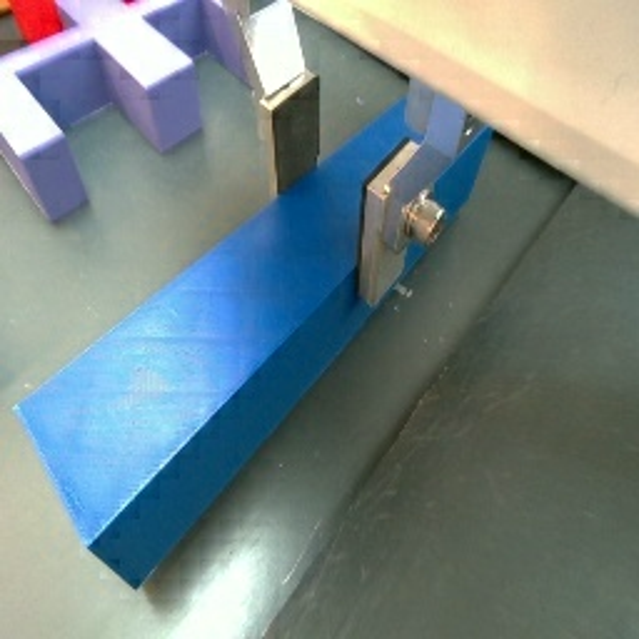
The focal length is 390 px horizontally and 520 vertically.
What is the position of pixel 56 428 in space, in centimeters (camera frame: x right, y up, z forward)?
(-6.4, -2.0, 9.6)

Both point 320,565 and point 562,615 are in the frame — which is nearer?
point 562,615

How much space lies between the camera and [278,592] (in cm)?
12.6

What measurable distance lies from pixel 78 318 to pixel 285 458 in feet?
0.336

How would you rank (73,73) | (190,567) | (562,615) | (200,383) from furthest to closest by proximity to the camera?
1. (73,73)
2. (190,567)
3. (200,383)
4. (562,615)

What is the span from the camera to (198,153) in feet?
0.731

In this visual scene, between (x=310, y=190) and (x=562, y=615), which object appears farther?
(x=310, y=190)

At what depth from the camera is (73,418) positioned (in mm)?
98

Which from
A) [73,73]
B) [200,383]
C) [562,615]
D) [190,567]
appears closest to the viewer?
[562,615]

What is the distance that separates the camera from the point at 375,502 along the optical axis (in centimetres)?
12.5

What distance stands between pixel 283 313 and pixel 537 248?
0.139 meters

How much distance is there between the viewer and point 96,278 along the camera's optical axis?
17.9 centimetres

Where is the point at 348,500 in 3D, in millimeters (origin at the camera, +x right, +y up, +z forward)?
(13, -49, 140)

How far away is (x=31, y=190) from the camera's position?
0.626 feet

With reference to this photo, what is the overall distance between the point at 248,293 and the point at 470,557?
0.265 ft

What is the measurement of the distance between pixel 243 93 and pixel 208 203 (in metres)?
0.080

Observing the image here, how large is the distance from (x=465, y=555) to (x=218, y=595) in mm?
77

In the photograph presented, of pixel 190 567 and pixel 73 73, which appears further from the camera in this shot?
pixel 73 73

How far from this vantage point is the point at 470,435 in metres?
0.124

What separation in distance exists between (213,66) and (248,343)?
0.212 metres

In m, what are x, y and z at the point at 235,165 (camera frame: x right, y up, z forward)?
(-0.043, 0.065, 0.220)

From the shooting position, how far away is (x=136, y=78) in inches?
7.90

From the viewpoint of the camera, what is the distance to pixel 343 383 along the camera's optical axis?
0.530ft
